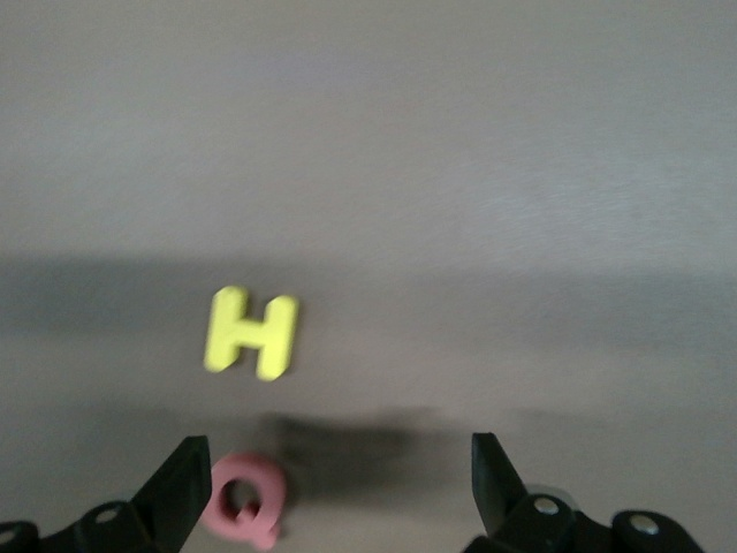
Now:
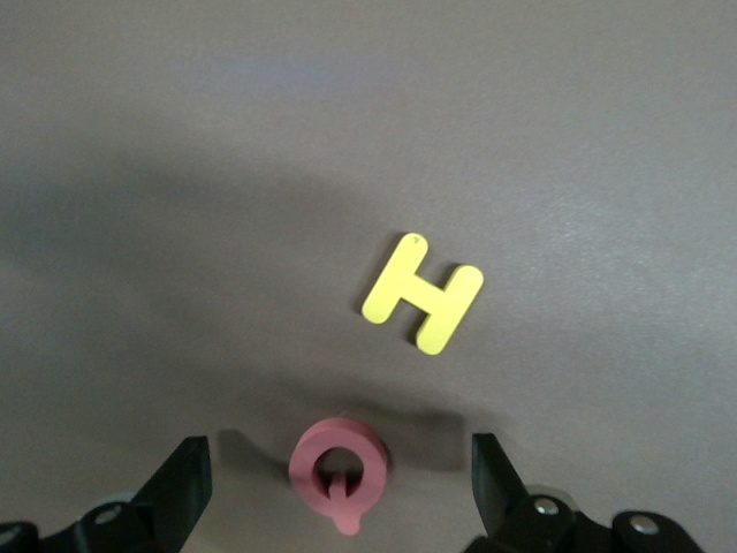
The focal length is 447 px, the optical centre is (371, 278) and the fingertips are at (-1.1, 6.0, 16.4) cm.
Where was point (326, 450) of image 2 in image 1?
[227, 482]
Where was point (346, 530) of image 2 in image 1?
[262, 547]
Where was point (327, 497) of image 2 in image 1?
[240, 523]
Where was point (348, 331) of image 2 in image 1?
[204, 384]
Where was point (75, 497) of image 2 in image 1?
out of view
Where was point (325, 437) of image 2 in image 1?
[225, 471]
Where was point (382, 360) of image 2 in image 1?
[244, 396]
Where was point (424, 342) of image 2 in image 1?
[265, 373]
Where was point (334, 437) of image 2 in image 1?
[232, 470]
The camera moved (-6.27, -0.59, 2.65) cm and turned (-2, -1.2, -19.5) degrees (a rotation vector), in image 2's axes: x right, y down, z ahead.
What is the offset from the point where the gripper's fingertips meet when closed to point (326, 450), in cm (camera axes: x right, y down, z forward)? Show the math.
Match in image 1: (227, 482)
Lens distortion: small
With the camera's turn undone = (227, 482) rotated by (2, 1.2, 19.5) degrees = (183, 406)
Shift in x = 183 - 326 = -143 px
Pixels from centre = 183 - 371 = -188 px
Depth = (focal length * move right - pixels from centre * move ahead) / shift = (447 * (-6.27) - (-188) * 2.65) / (-143) = (-2802.69 - (-498.2)) / (-143) = -2304.49 / (-143) = 16.1 cm
Right of the camera = (x - centre x) * depth / focal length = (326 - 371) * 16.1 / 447 = -1.6 cm
Down from the camera = (y - centre y) * depth / focal length = (450 - 278) * 16.1 / 447 = 6.2 cm
Offset = (right, down, depth) - fingertips = (-1.6, 6.2, 16.1) - (-1.1, 6.0, 16.4) = (-0.5, 0.2, -0.3) cm
Would closing now pinch that exact spot? yes
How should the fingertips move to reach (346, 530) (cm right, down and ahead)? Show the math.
Match in image 1: (262, 547)
Lens distortion: small
With the camera's turn undone = (262, 547) rotated by (2, 1.2, 19.5) degrees = (195, 476)
Shift in x = 195 - 346 = -151 px
Pixels from centre = 195 - 371 = -176 px
Depth = (focal length * move right - pixels from centre * move ahead) / shift = (447 * (-6.27) - (-176) * 2.65) / (-151) = (-2802.69 - (-466.4)) / (-151) = -2336.29 / (-151) = 15.5 cm
Right of the camera = (x - centre x) * depth / focal length = (346 - 371) * 15.5 / 447 = -0.9 cm
Down from the camera = (y - centre y) * depth / focal length = (530 - 278) * 15.5 / 447 = 8.7 cm
Offset = (right, down, depth) - fingertips = (-0.9, 8.7, 15.5) - (-1.1, 6.0, 16.4) = (0.2, 2.7, -0.9) cm
Would closing now pinch that exact spot? no
